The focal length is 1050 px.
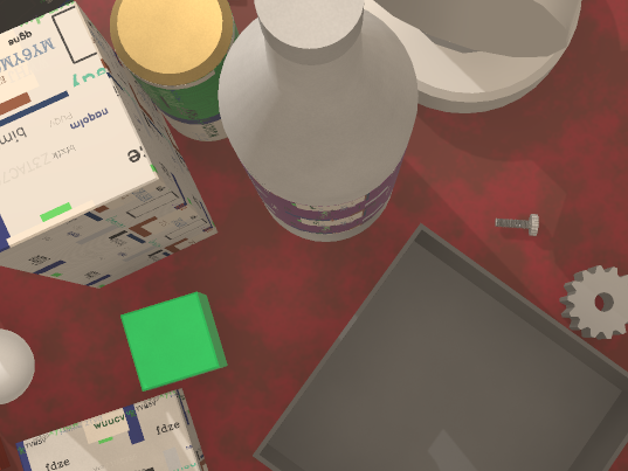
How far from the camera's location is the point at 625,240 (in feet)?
1.894

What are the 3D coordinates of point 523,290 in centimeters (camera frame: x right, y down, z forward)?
(11.6, 3.1, 57.6)

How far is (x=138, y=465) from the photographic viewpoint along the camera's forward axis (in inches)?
21.43

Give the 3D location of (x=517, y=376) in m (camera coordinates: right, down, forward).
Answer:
(0.111, 0.078, 0.568)

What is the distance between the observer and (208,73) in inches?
18.13

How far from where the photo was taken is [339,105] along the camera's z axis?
351 mm

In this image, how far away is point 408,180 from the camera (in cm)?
58.4

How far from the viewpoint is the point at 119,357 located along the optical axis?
578mm

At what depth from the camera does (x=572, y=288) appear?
1.831 ft

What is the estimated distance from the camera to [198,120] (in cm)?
53.2

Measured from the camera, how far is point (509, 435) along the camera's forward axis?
56.5 cm
